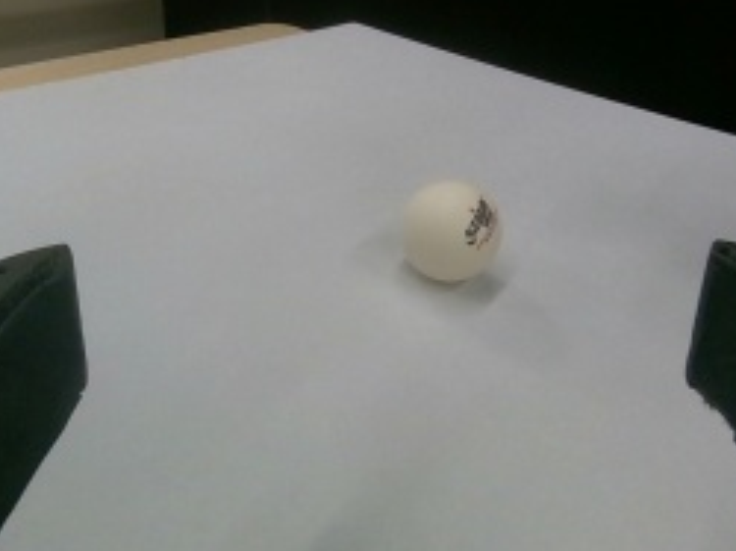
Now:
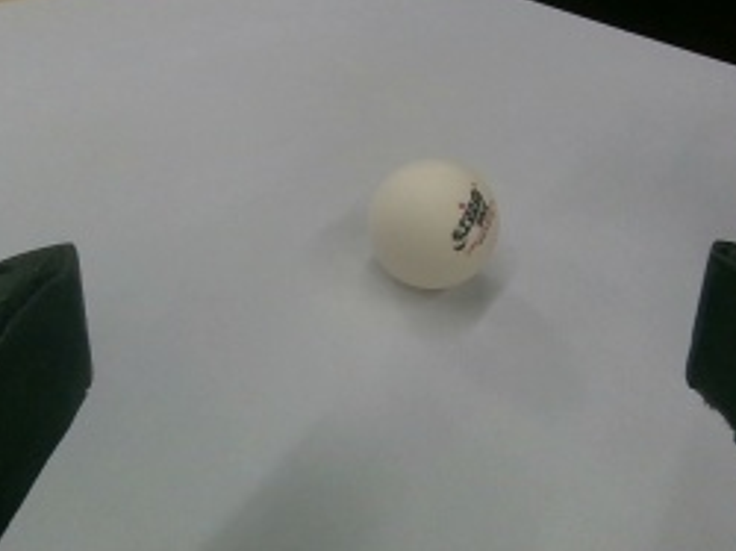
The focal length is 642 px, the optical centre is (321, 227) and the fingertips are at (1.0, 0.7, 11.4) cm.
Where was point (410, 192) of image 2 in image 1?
[430, 201]
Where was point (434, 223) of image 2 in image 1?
[450, 223]
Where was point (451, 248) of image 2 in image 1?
[465, 243]
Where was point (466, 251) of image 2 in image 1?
[476, 246]
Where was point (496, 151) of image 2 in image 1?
[500, 187]
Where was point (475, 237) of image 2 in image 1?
[483, 235]
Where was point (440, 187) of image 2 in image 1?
[454, 196]
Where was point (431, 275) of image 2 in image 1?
[449, 267]
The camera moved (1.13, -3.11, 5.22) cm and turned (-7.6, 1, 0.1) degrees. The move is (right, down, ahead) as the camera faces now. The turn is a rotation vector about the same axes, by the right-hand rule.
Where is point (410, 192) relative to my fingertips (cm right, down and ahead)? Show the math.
Match in image 1: (430, 201)
Lens distortion: small
With the camera's turn undone = (430, 201) rotated by (7.6, -1, -0.1) degrees = (420, 115)
Parallax in y = 115 - 192 = -77 px
Pixels from centre = 115 - 227 = -112 px
Depth = (focal length × move down - pixels from centre × move ahead) / parallax = (642 × (-3.11) - (-112) × 5.22) / (-77) = (-1996.62 - (-584.64)) / (-77) = -1411.98 / (-77) = 18.3 cm
Right of the camera = (x - centre x) × depth / focal length = (410 - 321) × 18.3 / 642 = 2.5 cm
Down from the camera = (y - centre y) × depth / focal length = (192 - 227) × 18.3 / 642 = -1.0 cm
Offset = (right, down, depth) - fingertips = (2.5, -1.0, 18.3) - (1.0, 0.7, 11.4) = (1.5, -1.7, 6.9) cm
Between the fingers? no
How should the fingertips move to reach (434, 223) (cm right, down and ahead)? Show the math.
Match in image 1: (450, 223)
Lens distortion: small
With the camera's turn undone = (450, 223) rotated by (7.6, -1, -0.1) degrees = (439, 137)
Parallax in y = 137 - 223 = -86 px
Pixels from centre = 137 - 227 = -90 px
Depth = (focal length × move down - pixels from centre × move ahead) / parallax = (642 × (-3.11) - (-90) × 5.22) / (-86) = (-1996.62 - (-469.8)) / (-86) = -1526.82 / (-86) = 17.8 cm
Right of the camera = (x - centre x) × depth / focal length = (434 - 321) × 17.8 / 642 = 3.1 cm
Down from the camera = (y - centre y) × depth / focal length = (223 - 227) × 17.8 / 642 = -0.1 cm
Offset = (right, down, depth) - fingertips = (3.1, -0.1, 17.8) - (1.0, 0.7, 11.4) = (2.1, -0.8, 6.4) cm
Between the fingers? no
